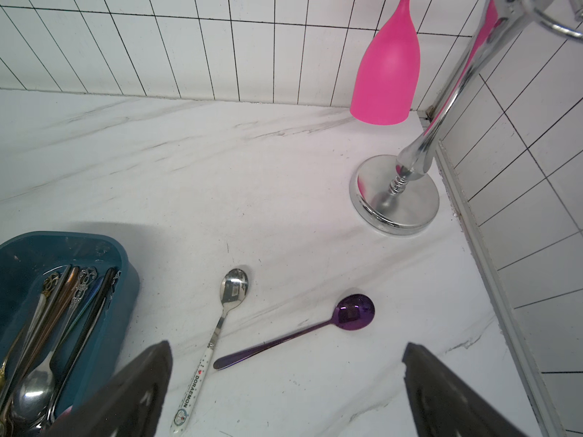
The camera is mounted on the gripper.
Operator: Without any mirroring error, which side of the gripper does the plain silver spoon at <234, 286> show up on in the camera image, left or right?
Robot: Left.
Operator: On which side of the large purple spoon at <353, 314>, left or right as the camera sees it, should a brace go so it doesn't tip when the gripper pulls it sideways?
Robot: Left.
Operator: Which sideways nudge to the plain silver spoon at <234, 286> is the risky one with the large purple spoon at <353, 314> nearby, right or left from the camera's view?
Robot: Right.
